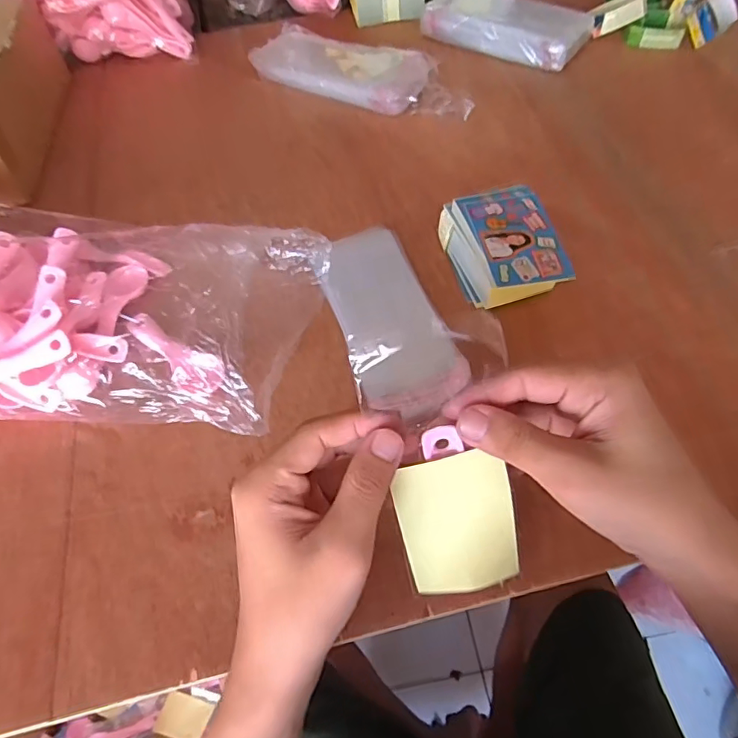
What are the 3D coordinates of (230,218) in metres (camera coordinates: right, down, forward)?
(-0.141, -0.153, 0.529)

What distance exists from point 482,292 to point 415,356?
0.285ft

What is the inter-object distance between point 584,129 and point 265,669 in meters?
0.600

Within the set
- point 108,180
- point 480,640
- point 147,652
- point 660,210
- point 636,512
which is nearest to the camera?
point 636,512

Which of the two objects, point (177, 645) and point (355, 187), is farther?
point (355, 187)

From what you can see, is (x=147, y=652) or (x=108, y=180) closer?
(x=147, y=652)

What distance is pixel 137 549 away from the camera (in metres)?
0.344

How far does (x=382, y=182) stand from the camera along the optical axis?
1.800 ft

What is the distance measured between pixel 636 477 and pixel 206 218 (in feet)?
1.518

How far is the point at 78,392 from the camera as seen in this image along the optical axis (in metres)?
0.413

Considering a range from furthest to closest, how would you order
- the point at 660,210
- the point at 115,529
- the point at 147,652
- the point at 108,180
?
the point at 108,180 → the point at 660,210 → the point at 115,529 → the point at 147,652

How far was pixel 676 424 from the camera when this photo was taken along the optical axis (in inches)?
14.99

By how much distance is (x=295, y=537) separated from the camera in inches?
9.20

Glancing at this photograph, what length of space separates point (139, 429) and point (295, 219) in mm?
256

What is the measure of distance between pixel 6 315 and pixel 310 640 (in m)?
0.360

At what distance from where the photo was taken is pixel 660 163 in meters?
0.536

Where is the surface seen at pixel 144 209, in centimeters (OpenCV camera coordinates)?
(-22.8, -16.2, 52.9)

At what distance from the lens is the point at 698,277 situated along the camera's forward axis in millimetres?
454

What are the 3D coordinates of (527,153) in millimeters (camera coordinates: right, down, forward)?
(171, -232, 562)

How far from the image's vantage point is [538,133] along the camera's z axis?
57.8 cm

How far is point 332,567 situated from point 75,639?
203 mm

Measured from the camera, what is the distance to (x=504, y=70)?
660mm

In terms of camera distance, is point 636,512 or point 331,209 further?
point 331,209
